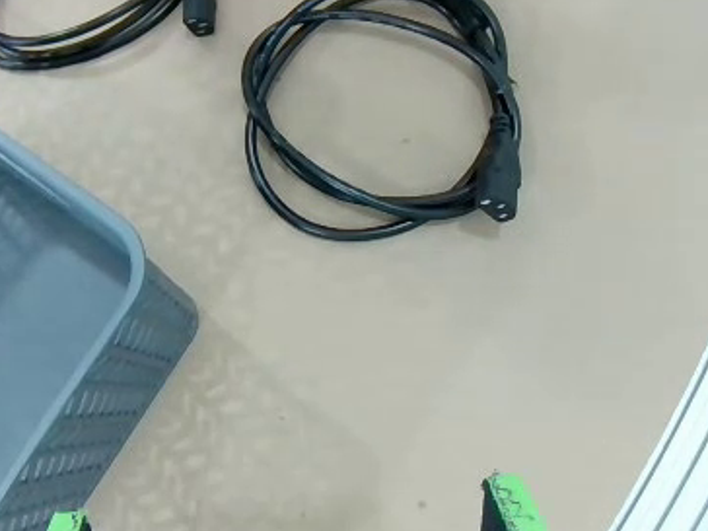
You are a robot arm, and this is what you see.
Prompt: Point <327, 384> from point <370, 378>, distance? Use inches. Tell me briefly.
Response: The distance from point <327, 384> to point <370, 378> is 0.9 in.

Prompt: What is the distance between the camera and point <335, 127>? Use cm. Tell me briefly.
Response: The range from the camera to point <335, 127> is 39.5 cm.

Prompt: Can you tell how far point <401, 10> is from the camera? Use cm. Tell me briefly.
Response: The z-distance from the camera to point <401, 10> is 40.7 cm.

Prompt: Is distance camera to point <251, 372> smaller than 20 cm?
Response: no

